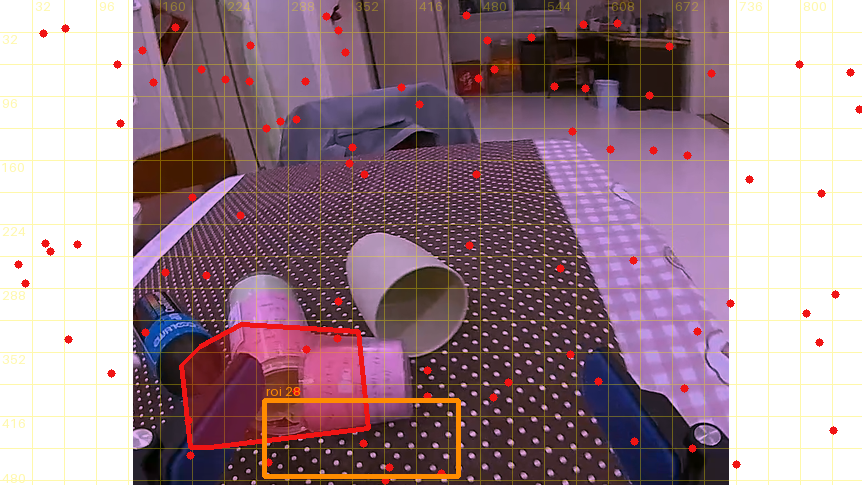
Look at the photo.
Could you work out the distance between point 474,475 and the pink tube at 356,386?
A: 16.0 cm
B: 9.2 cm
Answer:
B
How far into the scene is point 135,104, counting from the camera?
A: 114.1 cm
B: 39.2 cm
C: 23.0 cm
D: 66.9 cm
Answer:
A
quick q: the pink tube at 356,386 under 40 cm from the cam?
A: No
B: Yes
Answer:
B
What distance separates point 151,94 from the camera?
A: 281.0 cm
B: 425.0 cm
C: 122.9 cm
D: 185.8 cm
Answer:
C
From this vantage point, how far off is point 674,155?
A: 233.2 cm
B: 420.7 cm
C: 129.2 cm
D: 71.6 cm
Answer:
A
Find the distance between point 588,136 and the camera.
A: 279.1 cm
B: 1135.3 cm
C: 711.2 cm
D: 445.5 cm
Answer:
A
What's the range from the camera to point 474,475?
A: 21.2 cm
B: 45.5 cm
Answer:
A
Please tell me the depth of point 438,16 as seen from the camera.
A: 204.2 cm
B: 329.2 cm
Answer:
B
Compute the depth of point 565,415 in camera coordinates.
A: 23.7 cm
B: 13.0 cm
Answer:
A
